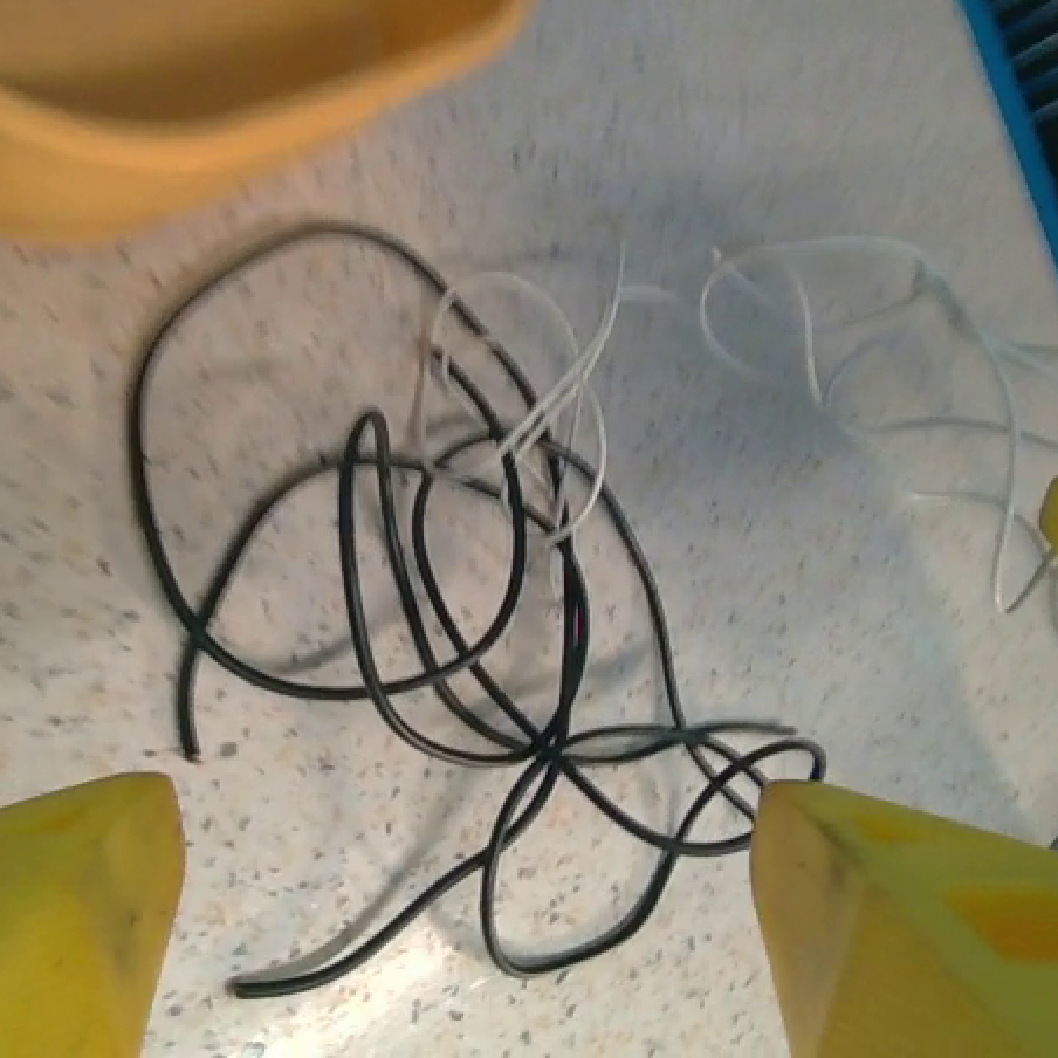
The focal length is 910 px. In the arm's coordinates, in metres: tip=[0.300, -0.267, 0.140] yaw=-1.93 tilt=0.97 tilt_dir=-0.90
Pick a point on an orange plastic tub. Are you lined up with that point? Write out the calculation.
Orange plastic tub: at (101, 80)
Going straight down, the gripper lands at: (120, 807)
Gap right in the picture ≈ -0.026 m
Gap up in the picture ≈ 0.161 m
Picture right, in the arm's axes = (cos(yaw), sin(yaw)) = (cos(-1.93), sin(-1.93)) = (-0.352, -0.936)
Picture up, in the arm's axes = (-sin(yaw), cos(yaw)) = (0.936, -0.352)
Move = gap right * picture right + gap up * picture up = -0.026 * (-0.352, -0.936) + 0.161 * (0.936, -0.352) = (0.160, -0.032) m
Target = tip + move = (0.300, -0.267) + (0.160, -0.032) = (0.460, -0.299) m
Distance to move = sqrt(0.160^2 + (-0.032)^2) = 0.163 m
Lined up (within 0.02 m)? 0.163 >= 0.02, so no
